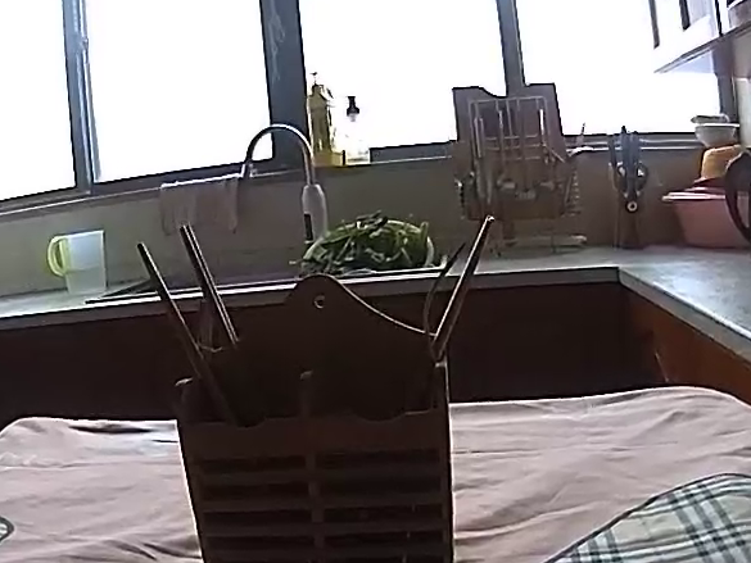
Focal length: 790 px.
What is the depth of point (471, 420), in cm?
77.5
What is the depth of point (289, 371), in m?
0.473
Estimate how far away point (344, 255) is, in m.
1.821
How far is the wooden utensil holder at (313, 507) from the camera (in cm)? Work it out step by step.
Physical size ≈ 14.5 cm
Edges: (190, 496), (449, 487)
Apparent size = √((449 − 190)² + (496 − 487)²) = 259 px
Distance = focal length × physical size / apparent size = 790 × 14.5 / 259 = 44.2 cm
